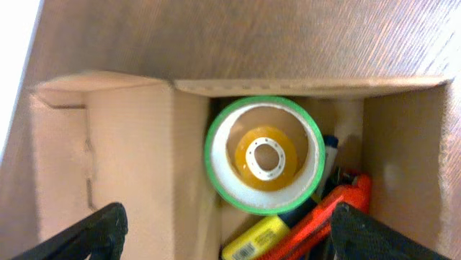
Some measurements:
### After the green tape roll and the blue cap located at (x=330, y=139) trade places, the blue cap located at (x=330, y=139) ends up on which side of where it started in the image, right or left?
left

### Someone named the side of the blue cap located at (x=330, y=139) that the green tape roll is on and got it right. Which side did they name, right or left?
left

